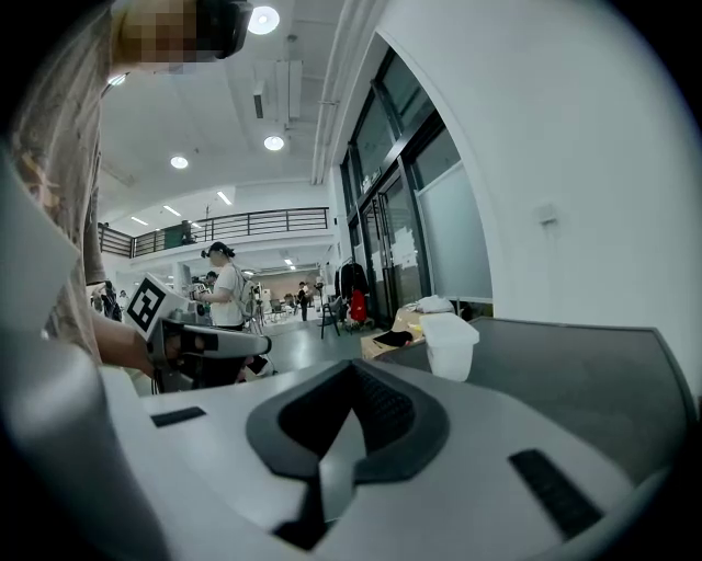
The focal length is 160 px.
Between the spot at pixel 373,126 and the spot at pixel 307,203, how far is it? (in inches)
Roughly 123 inches in a straight line.
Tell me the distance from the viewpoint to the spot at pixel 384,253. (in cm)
268 centimetres from the camera.
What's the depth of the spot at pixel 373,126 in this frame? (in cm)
Looks like 253 centimetres.
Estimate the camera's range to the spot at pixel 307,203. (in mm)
Around 5016 millimetres.
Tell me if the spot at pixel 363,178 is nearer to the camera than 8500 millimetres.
Yes
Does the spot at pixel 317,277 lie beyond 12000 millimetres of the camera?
No
